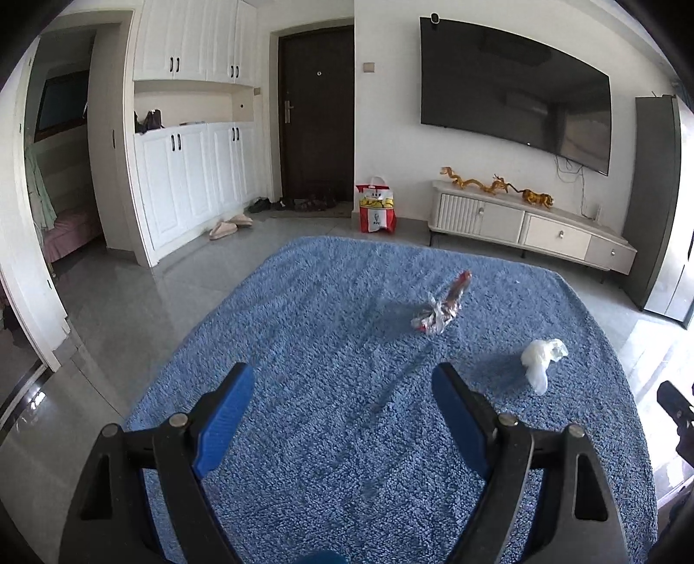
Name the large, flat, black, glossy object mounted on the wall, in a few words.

A television

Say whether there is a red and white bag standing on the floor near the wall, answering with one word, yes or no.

Yes

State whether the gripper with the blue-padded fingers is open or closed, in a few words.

Open

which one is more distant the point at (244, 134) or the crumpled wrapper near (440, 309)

point at (244, 134)

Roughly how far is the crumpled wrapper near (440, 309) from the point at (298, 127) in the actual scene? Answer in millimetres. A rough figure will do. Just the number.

2734

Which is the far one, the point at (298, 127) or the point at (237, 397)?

point at (298, 127)

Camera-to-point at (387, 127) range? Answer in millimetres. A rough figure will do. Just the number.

1611

